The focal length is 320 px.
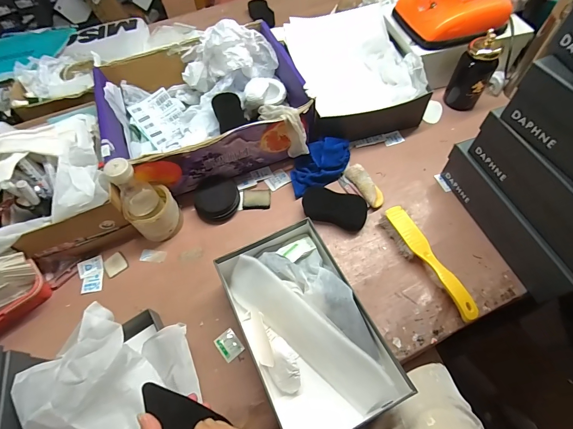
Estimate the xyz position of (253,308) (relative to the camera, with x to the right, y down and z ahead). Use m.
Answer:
(-0.055, 0.157, 0.537)

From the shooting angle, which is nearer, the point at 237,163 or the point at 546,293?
the point at 546,293

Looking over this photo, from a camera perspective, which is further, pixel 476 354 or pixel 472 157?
pixel 476 354

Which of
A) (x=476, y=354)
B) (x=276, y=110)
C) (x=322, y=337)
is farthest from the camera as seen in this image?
(x=476, y=354)

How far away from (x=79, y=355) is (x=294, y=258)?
12.91 inches

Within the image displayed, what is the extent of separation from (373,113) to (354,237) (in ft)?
0.934

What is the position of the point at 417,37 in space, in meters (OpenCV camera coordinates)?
(0.294, -0.400, 0.722)

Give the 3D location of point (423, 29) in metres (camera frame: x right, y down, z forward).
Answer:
(0.302, -0.408, 0.706)

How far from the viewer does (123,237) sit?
631mm

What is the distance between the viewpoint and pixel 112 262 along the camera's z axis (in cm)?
62.1

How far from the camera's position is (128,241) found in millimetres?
636

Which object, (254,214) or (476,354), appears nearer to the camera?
(254,214)

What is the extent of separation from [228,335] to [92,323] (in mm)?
206

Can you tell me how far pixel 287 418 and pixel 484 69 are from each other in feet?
2.502

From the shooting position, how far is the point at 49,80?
0.750 meters

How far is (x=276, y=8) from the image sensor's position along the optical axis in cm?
112.9

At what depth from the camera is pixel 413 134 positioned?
2.425 ft

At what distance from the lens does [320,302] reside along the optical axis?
1.592ft

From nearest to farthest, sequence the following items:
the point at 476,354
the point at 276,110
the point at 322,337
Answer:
the point at 322,337 → the point at 276,110 → the point at 476,354

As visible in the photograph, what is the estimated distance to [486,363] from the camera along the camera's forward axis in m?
0.958

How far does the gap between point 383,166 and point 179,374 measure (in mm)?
556

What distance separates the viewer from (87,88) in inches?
28.49

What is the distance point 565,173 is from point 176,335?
0.602 meters
